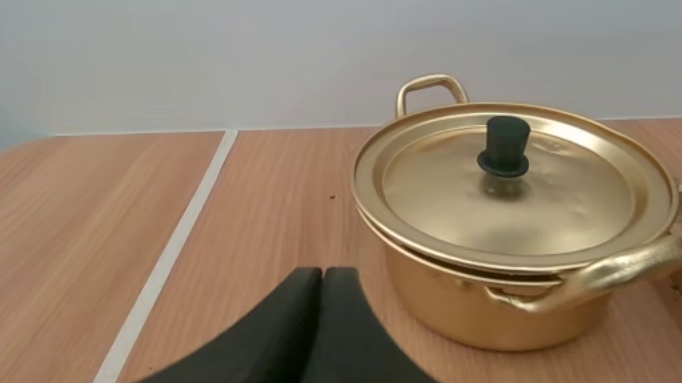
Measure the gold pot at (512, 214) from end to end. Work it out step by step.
Actual size ≈ 15.5 cm
Edges: (352, 177), (664, 273)
Apparent size = √((664 − 352)² + (273 − 177)²) = 326 px
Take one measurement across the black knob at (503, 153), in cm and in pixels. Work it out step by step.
Actual size ≈ 3.2 cm
Edges: (502, 177), (505, 116)
Apparent size = √((505 − 502)² + (177 − 116)²) = 61 px
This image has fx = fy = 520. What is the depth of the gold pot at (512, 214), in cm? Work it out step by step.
Distance = focal length × actual size ÷ apparent size = 520 × 15.5 ÷ 326 = 24.7 cm
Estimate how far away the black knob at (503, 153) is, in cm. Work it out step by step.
Distance = focal length × actual size ÷ apparent size = 520 × 3.2 ÷ 61 = 27.3 cm
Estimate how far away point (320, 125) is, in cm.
49.9
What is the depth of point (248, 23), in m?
0.447
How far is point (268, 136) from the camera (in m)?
0.490
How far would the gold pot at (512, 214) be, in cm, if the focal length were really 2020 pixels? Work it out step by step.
Distance = focal length × actual size ÷ apparent size = 2020 × 15.5 ÷ 326 = 96.0 cm
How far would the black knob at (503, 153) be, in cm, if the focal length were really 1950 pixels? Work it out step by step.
Distance = focal length × actual size ÷ apparent size = 1950 × 3.2 ÷ 61 = 102.3 cm
